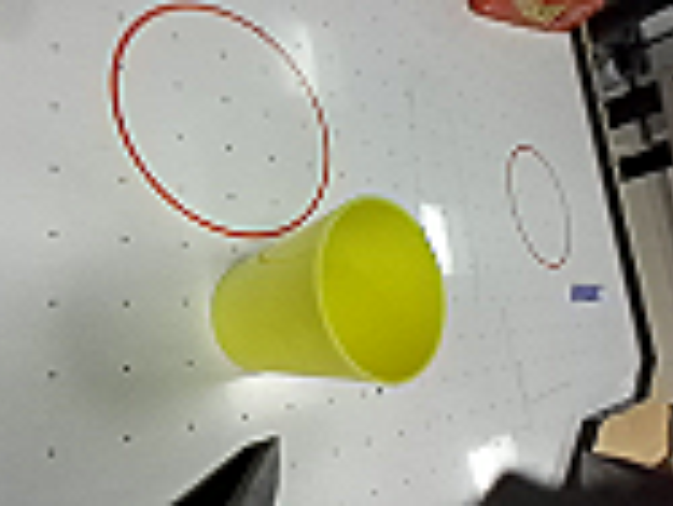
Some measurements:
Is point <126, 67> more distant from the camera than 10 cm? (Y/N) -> Y
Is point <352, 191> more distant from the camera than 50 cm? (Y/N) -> N
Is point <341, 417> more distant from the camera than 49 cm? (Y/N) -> N
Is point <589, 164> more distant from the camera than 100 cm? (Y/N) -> N
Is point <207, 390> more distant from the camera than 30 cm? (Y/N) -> N
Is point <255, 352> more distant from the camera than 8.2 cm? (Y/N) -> Y
